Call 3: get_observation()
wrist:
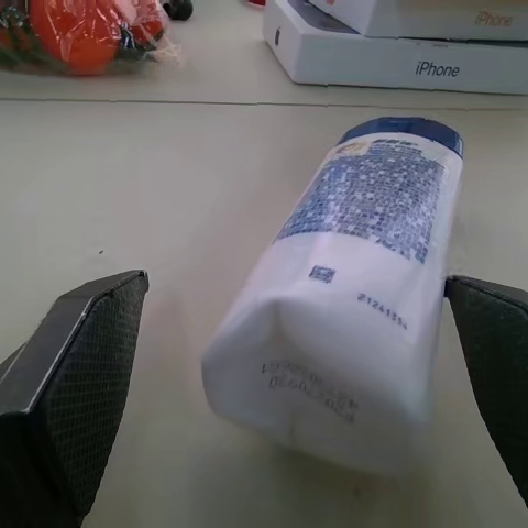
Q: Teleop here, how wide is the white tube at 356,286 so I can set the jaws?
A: 1.4 inches.
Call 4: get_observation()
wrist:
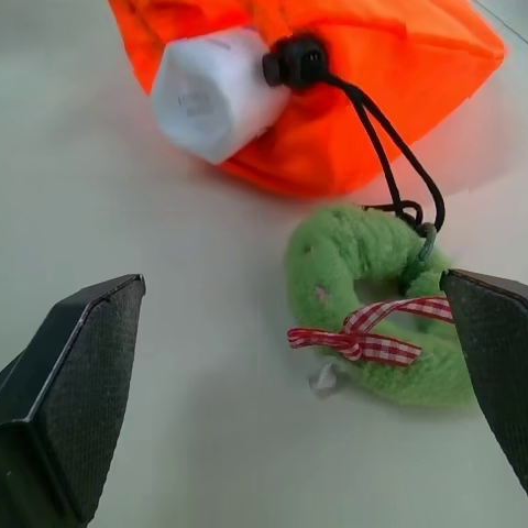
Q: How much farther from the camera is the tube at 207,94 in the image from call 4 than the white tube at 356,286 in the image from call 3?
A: 2.6 inches.
